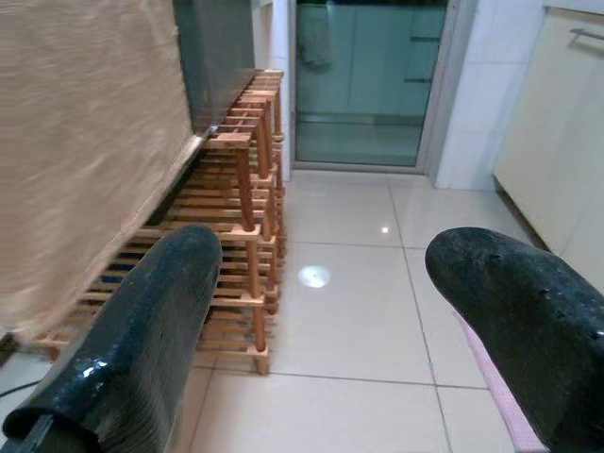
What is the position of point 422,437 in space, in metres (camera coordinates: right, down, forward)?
(0.249, 0.449, 0.788)

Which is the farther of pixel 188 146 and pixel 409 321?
pixel 409 321

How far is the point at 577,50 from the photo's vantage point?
1053mm

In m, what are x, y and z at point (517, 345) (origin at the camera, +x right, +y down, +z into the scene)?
(0.042, 0.024, 0.074)

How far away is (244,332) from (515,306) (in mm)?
908

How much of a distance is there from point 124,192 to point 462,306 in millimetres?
354

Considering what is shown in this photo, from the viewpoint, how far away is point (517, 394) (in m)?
0.077

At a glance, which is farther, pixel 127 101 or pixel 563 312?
pixel 127 101

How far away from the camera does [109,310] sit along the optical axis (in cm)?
6.4

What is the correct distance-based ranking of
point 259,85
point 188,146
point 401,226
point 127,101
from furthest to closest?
point 401,226 > point 259,85 > point 188,146 > point 127,101

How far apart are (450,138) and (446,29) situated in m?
0.374

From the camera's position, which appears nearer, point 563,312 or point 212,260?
point 563,312

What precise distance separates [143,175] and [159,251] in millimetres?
362

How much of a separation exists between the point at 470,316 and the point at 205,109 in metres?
0.510

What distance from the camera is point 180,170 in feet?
1.649

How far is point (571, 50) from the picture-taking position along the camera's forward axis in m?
1.075

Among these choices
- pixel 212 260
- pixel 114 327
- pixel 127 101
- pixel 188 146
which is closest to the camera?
pixel 114 327

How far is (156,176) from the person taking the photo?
44.1 cm

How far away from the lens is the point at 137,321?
62 mm

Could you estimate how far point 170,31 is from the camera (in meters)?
0.453

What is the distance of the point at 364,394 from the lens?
852mm

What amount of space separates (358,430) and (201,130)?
673 millimetres

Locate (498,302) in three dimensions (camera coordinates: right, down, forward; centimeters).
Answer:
(4.0, 1.7, 7.8)
